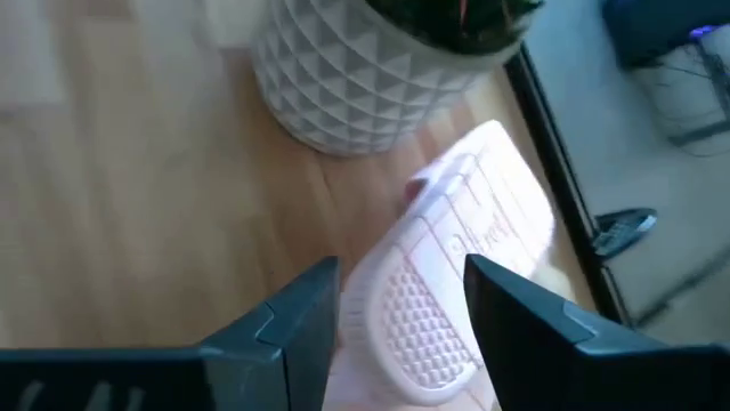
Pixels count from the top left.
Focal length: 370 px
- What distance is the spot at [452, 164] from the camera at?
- 24.3 cm
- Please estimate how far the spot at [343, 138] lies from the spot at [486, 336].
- 16.9 cm
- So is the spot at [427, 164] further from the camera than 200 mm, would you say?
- yes
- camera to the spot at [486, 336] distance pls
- 9.0 cm
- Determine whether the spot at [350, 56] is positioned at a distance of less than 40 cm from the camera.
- yes
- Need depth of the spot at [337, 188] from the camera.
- 26.3 cm
